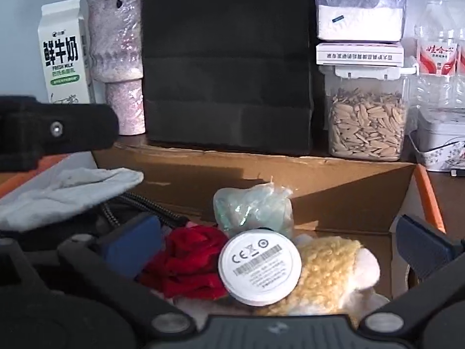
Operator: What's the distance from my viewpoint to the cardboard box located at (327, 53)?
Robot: 391 millimeters
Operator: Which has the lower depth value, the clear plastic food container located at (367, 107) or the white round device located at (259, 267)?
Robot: the white round device
